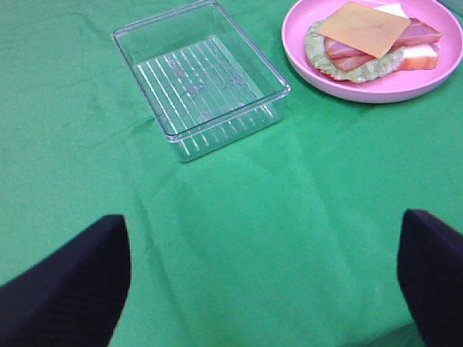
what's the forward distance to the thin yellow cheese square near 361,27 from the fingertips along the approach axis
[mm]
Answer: about 399 mm
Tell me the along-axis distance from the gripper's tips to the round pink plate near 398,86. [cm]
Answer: about 37.2 cm
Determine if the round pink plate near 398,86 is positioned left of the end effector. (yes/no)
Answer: no
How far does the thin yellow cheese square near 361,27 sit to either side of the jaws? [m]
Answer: right: 0.118 m
